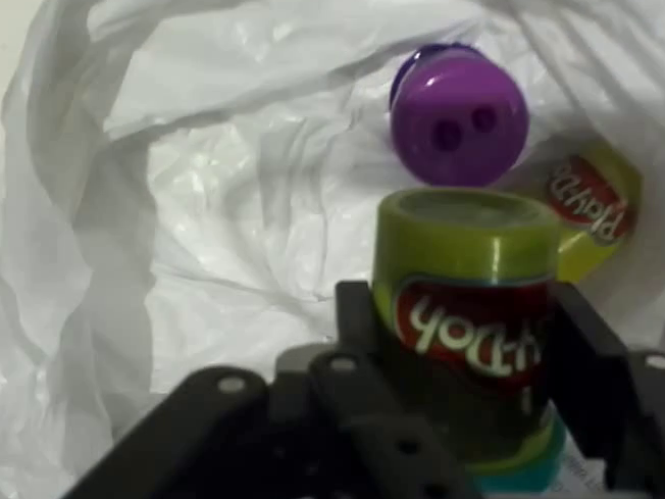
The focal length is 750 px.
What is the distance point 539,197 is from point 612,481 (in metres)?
0.166

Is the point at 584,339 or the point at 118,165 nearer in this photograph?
the point at 584,339

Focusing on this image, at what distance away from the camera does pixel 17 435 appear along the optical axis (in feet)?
0.925

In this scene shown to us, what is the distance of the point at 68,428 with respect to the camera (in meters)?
0.286

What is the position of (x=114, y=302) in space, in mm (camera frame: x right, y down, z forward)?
(-98, 24, 335)

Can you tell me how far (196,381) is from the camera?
0.120 m

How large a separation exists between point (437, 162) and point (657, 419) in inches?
6.16

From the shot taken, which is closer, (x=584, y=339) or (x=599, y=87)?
(x=584, y=339)

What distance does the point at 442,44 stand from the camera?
0.277 meters

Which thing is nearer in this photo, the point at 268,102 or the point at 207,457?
the point at 207,457

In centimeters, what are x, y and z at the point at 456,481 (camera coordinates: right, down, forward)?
(1.5, 2.8, 9.1)

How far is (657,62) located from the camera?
236 mm

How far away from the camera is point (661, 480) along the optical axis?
0.310ft

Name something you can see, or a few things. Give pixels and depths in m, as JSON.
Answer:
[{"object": "green tub", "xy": [469, 314], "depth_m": 0.146}, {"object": "yellow tub", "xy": [602, 198], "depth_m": 0.271}]

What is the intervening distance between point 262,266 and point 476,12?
0.444 feet

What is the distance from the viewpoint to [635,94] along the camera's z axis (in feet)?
0.796

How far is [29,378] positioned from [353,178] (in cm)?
14.7

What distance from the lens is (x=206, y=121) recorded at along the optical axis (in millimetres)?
276
